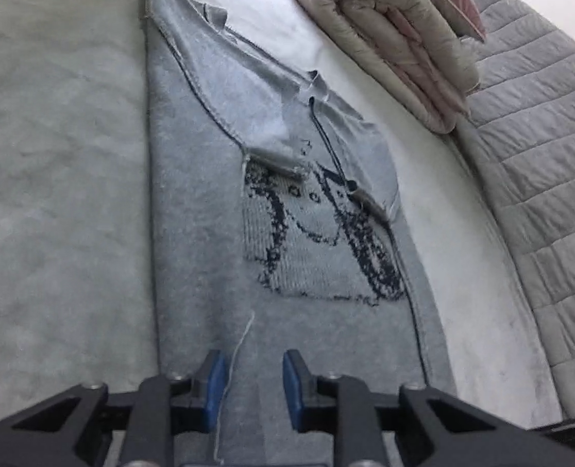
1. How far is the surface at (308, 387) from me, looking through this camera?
108 mm or so.
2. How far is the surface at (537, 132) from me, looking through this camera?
886 mm or so.
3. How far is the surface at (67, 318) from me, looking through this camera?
129 mm or so.
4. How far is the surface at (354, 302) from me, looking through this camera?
273 mm or so.
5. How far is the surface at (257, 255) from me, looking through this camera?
223 mm or so.
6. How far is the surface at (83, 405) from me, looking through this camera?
75 mm or so.
